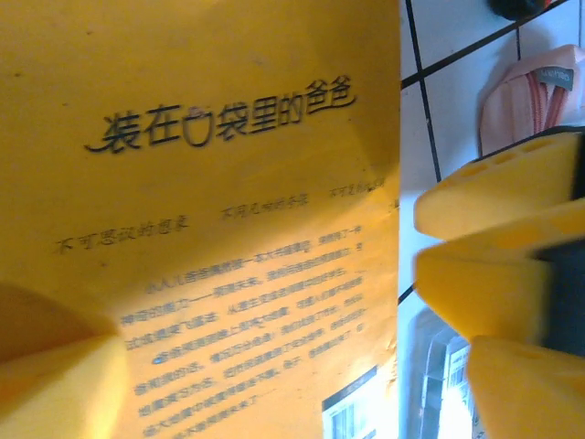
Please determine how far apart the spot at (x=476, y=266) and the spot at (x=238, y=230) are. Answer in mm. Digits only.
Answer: 65
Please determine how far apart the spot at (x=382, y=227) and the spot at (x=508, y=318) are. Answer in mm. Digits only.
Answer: 65
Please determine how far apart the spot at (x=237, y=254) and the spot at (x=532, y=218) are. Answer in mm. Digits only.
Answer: 82
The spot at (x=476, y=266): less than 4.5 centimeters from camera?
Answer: No
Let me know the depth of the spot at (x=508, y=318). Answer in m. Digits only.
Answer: 0.09
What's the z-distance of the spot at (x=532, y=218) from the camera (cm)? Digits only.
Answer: 9
